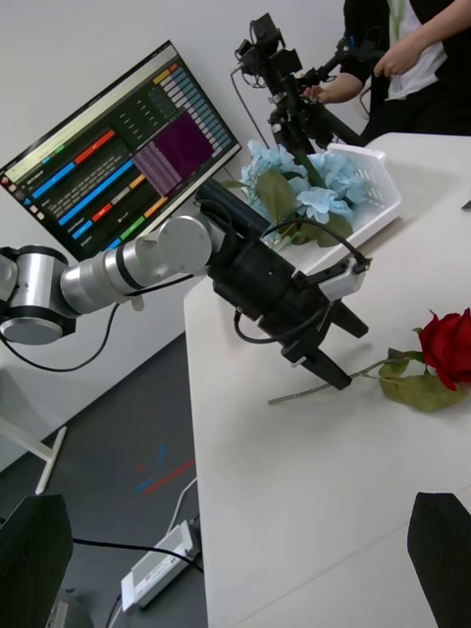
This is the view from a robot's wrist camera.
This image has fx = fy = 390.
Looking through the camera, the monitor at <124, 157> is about 1917 millimeters away.
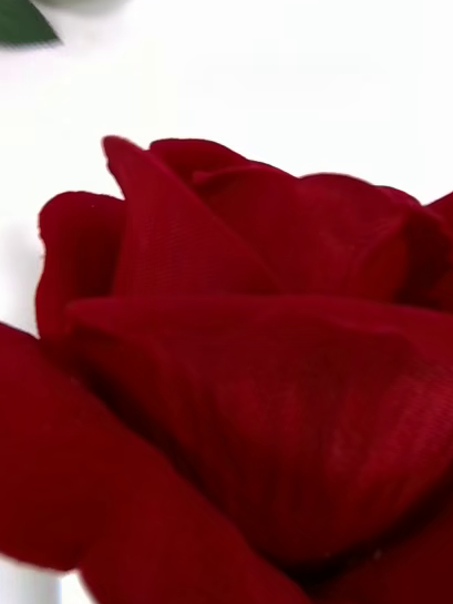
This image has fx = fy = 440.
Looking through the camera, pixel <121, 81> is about 233 millimeters away.
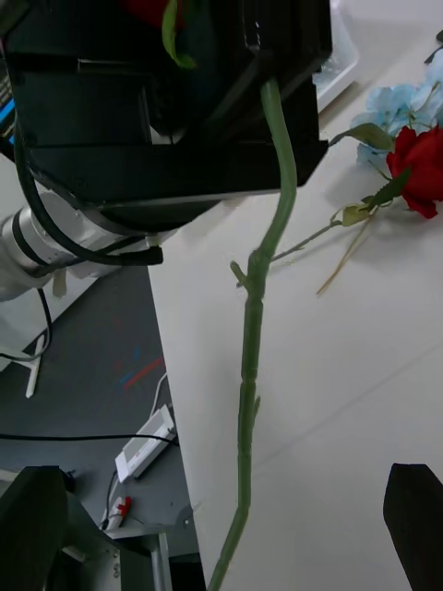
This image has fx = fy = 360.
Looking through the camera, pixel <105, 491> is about 1611 millimeters away.
